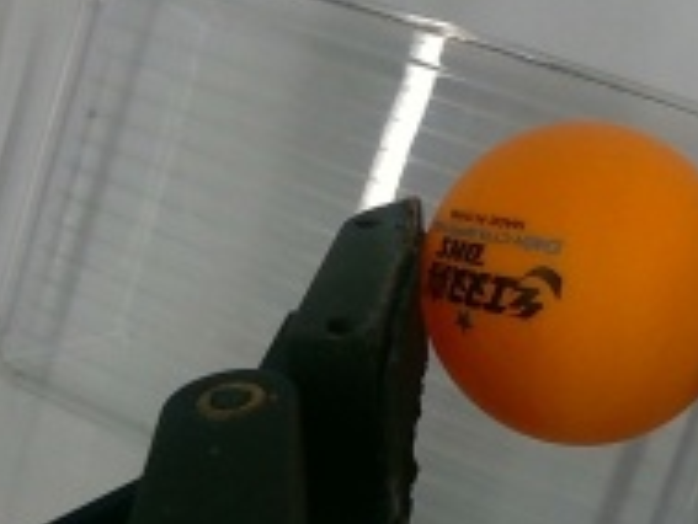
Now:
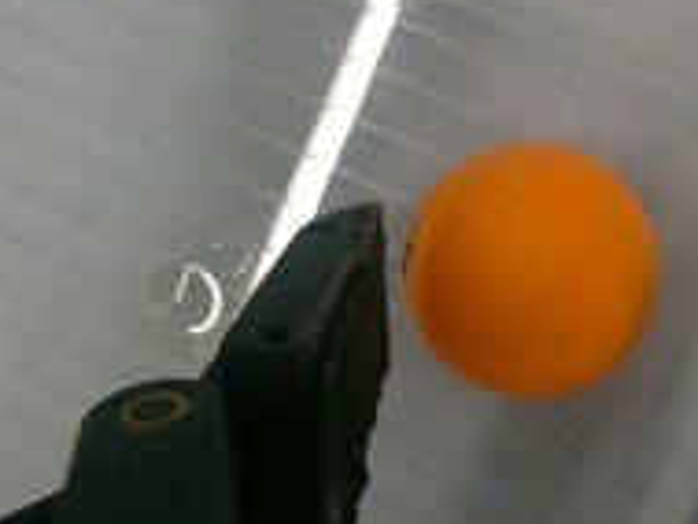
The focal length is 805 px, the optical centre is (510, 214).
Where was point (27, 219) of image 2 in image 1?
[248, 254]
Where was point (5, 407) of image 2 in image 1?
hidden
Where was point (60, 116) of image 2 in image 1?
[266, 187]
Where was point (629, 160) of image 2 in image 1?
hidden
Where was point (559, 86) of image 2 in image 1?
hidden
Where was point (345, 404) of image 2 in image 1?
on the gripper
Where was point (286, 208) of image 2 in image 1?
hidden
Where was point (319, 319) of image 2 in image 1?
on the gripper
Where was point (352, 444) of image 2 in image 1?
on the gripper
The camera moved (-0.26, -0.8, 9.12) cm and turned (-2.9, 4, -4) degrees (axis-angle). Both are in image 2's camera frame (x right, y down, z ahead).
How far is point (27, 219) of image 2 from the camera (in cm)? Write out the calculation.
In image 1: (248, 254)
Lens distortion: small
Corrected for the turn = (248, 254) rotated by (2.9, -4, 4) degrees = (184, 193)
Shift in x = 184 − 27 = 157 px
Pixels from centre = 184 − 510 = -326 px
Depth = (focal length × move right − pixels from centre × move ahead) ÷ shift = (805 × (-0.26) − (-326) × 9.12) ÷ 157 = (-209.3 − (-2973.12)) ÷ 157 = 2763.82 ÷ 157 = 17.6 cm
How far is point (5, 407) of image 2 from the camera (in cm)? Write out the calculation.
In image 1: hidden, so can't triangulate
Depth ≈ 17.8 cm
